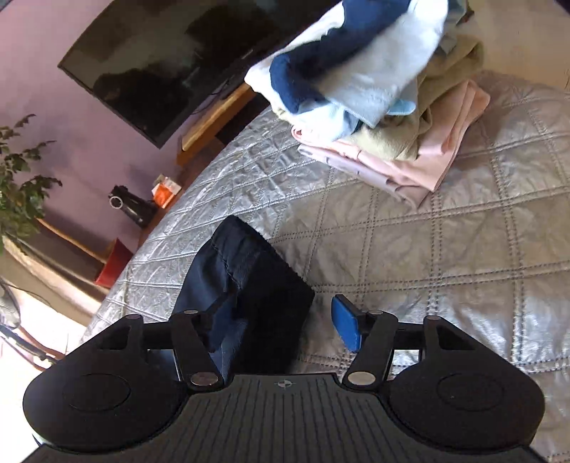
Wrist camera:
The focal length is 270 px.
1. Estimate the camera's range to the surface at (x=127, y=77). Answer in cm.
I'd estimate 75.8 cm.
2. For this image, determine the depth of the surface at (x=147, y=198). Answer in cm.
It's roughly 133.7 cm from the lens.
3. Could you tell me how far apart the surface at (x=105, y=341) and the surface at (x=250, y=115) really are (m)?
It's about 0.988 m.
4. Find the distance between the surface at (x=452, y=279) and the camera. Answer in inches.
Approximately 4.9 in.
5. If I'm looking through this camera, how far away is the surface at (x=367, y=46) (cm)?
Its depth is about 11.1 cm.
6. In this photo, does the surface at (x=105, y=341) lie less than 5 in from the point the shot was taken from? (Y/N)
Y
